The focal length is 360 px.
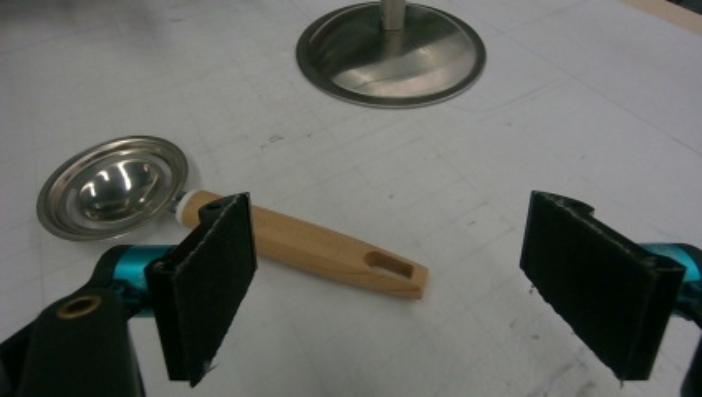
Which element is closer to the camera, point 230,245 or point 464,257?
point 230,245

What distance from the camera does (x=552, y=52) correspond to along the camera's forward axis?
0.278 meters

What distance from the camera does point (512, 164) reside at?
0.209 m

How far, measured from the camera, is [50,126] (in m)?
0.239

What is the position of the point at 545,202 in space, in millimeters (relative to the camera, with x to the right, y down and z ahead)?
(49, 1, 90)

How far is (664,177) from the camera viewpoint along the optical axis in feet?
0.658

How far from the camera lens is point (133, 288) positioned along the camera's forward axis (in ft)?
0.224

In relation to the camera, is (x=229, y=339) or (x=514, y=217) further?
(x=514, y=217)

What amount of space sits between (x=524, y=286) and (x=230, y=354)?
0.132m

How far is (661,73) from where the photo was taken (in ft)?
0.847

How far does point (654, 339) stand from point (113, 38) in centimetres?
38.7

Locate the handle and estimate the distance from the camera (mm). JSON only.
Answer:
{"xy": [331, 248], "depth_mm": 160}

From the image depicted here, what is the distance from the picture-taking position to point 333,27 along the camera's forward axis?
301 millimetres

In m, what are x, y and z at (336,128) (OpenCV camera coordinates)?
(-0.009, -0.045, 0.231)

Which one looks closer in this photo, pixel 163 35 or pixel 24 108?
pixel 24 108

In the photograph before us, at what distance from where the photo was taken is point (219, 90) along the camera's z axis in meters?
0.259

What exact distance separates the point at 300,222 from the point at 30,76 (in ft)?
0.870

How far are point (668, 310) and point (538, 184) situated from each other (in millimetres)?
147
